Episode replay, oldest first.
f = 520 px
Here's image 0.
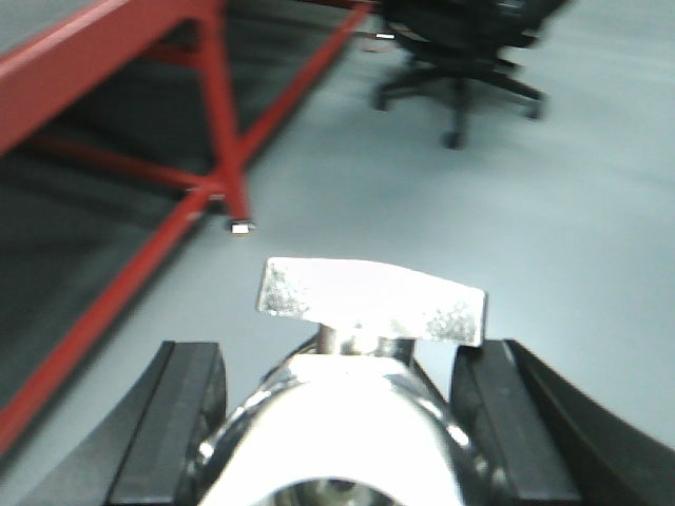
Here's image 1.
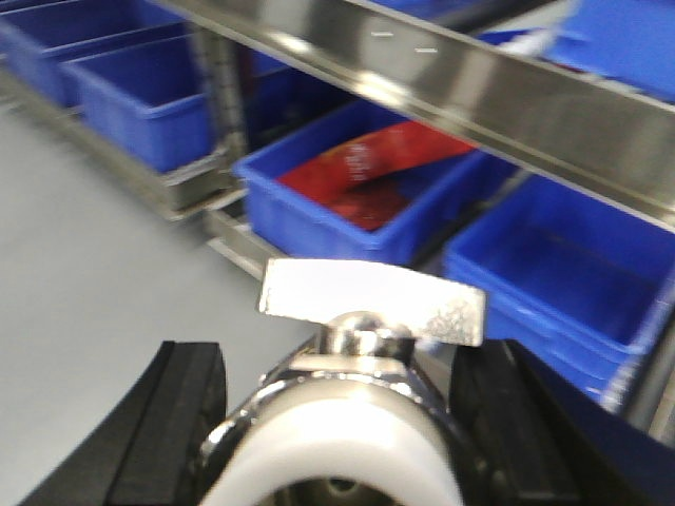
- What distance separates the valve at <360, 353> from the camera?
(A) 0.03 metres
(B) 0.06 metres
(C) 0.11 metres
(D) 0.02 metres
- (C)
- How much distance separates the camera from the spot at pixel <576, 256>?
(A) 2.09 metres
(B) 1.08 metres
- (B)
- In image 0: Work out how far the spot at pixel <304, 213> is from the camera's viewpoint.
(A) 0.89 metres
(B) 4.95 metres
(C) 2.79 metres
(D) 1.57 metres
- (D)
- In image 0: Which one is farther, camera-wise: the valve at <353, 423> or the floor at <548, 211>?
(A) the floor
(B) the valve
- (A)
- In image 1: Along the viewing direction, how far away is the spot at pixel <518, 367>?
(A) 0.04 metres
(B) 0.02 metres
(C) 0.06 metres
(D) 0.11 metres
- (D)
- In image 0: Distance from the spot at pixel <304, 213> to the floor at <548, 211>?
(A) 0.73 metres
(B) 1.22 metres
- (A)
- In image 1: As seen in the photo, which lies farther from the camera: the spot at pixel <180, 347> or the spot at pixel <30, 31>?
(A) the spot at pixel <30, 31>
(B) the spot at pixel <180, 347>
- (A)
